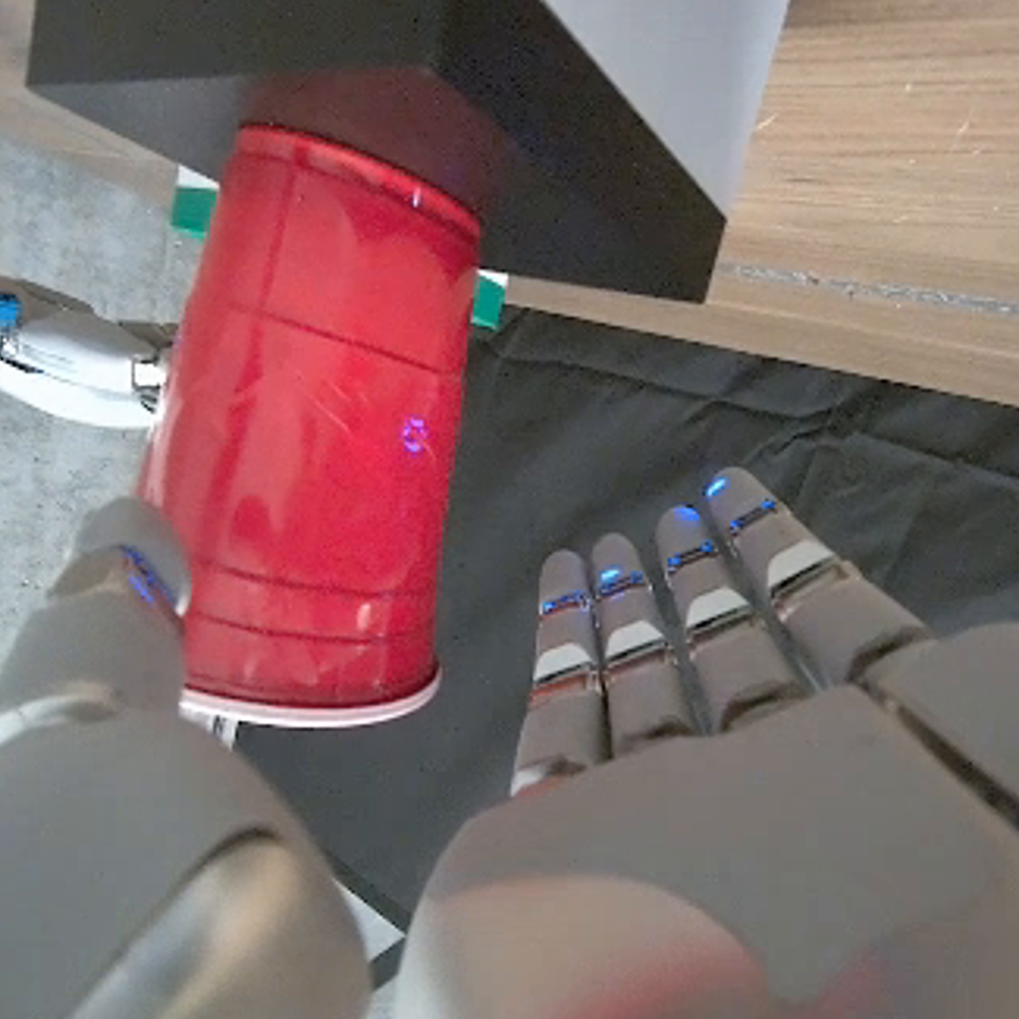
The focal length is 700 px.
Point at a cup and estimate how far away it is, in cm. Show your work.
Location: (311, 437)
Edges: (165, 414), (455, 443)
Apparent span = √((455 - 165)² + (443 - 414)²) = 291 px
Real span ≈ 6.8 cm
Distance = focal length · real span / apparent span = 700 · 6.8 / 291 = 16.4 cm
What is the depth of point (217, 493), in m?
0.158
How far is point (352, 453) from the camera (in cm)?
16.3
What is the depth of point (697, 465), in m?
0.768
